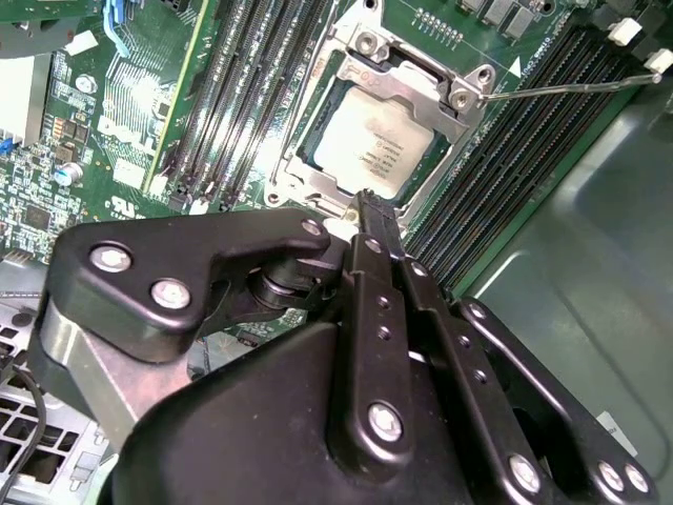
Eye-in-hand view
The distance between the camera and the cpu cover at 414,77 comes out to 164mm.
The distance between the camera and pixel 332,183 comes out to 194mm.
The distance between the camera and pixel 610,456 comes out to 87mm.
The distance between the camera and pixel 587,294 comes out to 166mm.
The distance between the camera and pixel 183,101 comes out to 161mm.
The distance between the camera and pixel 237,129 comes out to 185mm.
